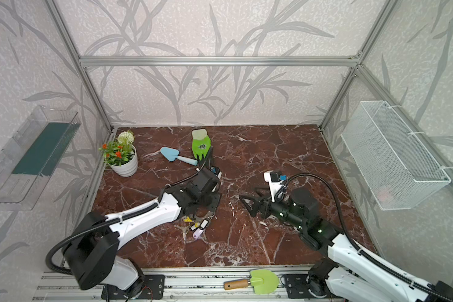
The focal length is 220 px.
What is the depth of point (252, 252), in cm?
82.3
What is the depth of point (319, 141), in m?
1.17
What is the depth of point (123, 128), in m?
1.21
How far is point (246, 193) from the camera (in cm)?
97.8
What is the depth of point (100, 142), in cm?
119.7
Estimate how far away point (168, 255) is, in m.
0.82
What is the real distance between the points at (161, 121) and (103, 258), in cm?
90.8
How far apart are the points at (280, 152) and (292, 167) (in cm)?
10.1
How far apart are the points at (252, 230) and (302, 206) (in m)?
0.34
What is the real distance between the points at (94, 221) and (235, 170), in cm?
70.9
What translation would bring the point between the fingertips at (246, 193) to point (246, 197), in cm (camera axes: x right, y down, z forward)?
-1.0, 0.0, -6.0
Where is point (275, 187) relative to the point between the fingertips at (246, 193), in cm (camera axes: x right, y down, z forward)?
7.6, -3.4, -7.8
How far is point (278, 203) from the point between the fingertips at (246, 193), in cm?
11.9
